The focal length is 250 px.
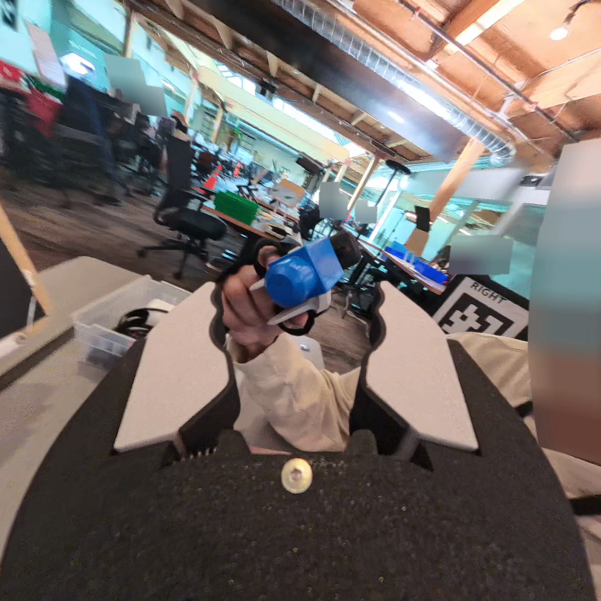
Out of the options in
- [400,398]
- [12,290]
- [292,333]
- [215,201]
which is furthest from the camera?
[215,201]

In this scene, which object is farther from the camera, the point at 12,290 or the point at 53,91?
the point at 53,91

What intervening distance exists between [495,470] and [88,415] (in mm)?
96

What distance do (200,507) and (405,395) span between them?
0.053m

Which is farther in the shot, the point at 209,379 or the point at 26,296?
the point at 26,296

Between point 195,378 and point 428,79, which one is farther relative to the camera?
point 428,79

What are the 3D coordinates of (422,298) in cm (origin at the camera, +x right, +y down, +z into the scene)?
(119.2, -2.0, 245.9)

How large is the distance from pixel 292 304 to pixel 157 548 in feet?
0.372

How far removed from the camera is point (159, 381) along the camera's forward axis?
0.072 meters

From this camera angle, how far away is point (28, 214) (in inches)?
77.44

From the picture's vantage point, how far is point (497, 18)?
224.7 centimetres

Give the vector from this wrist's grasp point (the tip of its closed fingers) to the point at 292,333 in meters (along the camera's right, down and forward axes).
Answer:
(-0.006, 0.041, 0.101)

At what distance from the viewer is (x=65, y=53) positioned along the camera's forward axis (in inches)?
178.62

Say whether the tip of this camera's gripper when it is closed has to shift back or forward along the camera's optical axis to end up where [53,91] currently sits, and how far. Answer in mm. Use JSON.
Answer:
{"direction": "forward", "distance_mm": 2435}

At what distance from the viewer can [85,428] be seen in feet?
0.199

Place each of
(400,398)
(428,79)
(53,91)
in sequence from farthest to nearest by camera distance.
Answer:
(428,79), (53,91), (400,398)

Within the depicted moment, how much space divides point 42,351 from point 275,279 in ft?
1.741

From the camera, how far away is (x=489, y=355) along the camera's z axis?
0.417 meters

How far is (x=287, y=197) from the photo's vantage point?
8.609 feet

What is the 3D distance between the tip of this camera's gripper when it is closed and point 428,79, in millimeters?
4284

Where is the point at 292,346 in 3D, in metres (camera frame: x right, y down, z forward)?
(-0.013, 0.077, 0.423)

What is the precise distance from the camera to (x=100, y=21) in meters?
4.614

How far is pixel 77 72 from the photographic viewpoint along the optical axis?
300.3 centimetres

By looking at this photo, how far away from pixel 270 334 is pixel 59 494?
0.745ft

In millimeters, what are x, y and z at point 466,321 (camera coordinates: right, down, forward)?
(516, 67, 785)

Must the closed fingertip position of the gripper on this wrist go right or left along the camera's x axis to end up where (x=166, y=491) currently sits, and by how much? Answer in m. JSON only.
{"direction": "left", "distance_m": 0.024}

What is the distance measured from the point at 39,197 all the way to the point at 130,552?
10.939 feet
